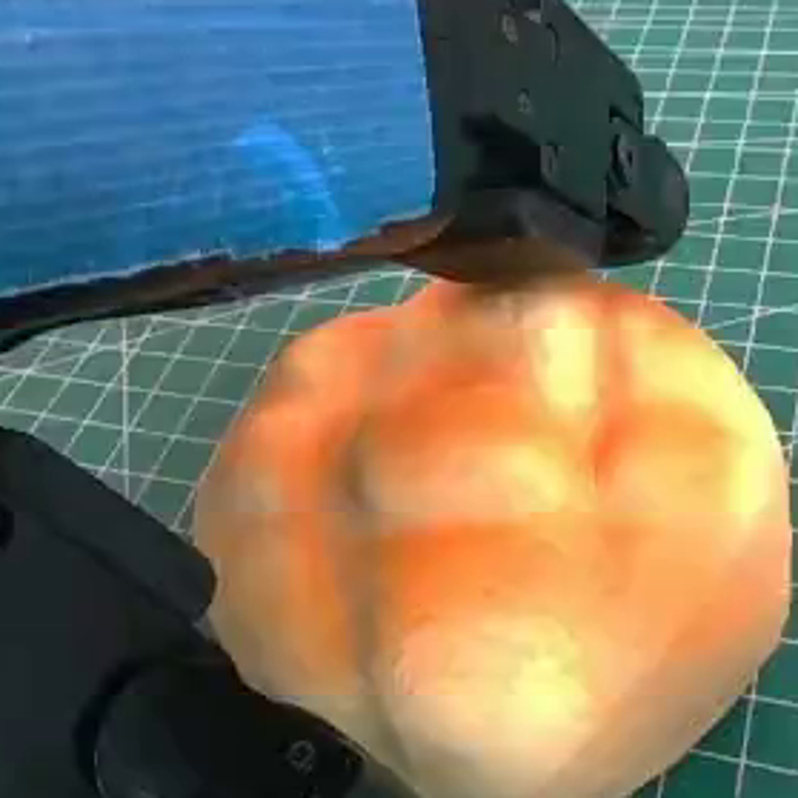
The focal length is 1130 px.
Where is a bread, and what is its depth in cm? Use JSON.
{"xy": [499, 542], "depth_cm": 12.1}
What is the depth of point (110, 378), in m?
0.214
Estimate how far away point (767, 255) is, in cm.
20.9
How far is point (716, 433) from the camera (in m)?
0.131
